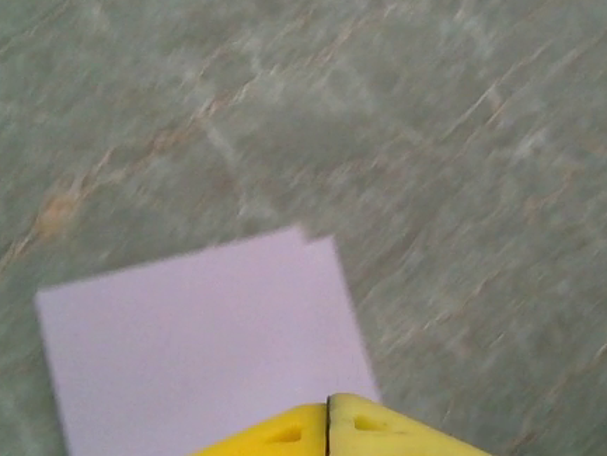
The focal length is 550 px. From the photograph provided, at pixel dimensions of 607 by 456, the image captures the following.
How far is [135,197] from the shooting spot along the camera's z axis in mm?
196

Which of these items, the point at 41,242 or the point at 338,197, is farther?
the point at 338,197

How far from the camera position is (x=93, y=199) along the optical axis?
19.1 centimetres

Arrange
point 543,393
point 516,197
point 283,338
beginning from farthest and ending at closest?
point 516,197, point 543,393, point 283,338

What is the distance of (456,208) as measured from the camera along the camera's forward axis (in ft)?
0.772

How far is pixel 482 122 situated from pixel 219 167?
0.128 metres

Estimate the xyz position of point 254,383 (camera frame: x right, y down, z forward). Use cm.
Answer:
(-1.6, 5.3, 18.8)

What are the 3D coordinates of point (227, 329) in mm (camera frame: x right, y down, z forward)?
(-26, 35, 191)

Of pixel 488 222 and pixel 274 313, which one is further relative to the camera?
pixel 488 222

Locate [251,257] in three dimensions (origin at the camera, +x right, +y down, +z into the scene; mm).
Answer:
(-19, 11, 201)

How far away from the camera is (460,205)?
0.774ft

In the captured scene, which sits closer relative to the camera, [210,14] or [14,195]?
[14,195]

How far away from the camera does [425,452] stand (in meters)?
0.070

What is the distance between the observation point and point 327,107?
0.759 feet

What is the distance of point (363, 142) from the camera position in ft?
0.759

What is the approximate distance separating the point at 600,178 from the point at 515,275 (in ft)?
0.265

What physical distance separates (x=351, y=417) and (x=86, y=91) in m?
0.167

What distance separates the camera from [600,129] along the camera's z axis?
27.9cm

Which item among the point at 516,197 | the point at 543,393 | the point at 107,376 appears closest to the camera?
the point at 107,376

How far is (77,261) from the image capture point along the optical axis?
0.183 m

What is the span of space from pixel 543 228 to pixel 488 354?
0.223 feet

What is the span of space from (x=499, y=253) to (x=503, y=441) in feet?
0.250

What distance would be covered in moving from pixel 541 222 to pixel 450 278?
0.059 m
